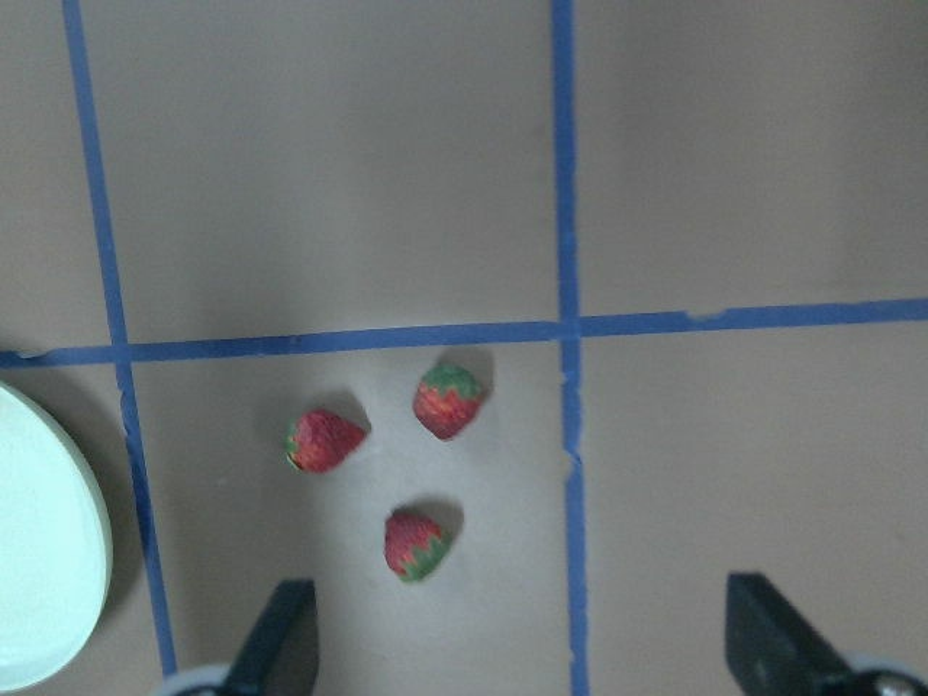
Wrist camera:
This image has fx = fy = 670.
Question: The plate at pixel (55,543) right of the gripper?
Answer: nope

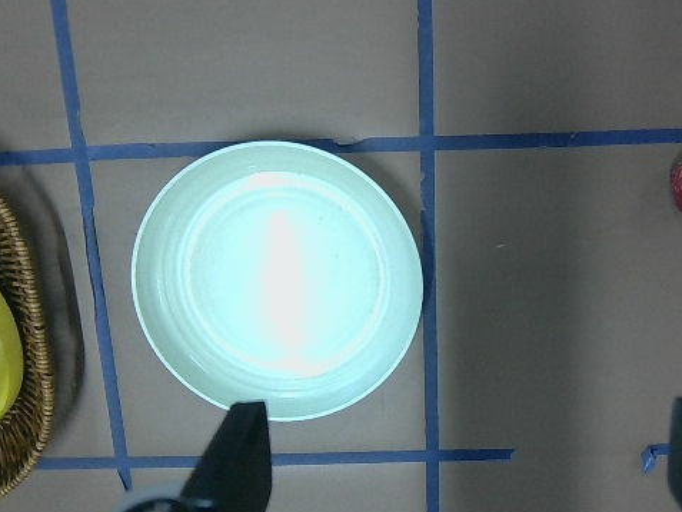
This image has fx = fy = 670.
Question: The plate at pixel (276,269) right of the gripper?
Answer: nope

